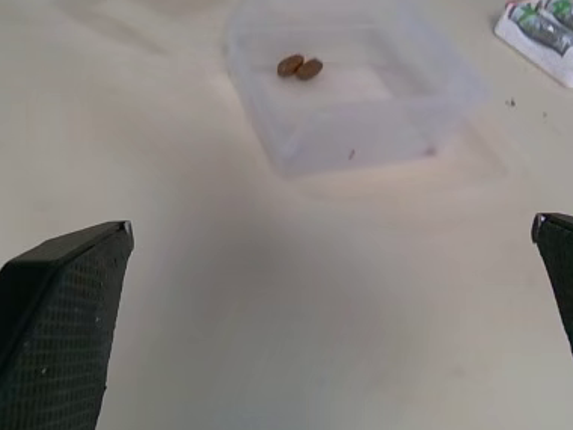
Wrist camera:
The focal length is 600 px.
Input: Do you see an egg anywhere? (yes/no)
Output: No.
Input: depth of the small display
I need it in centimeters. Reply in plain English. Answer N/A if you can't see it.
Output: N/A
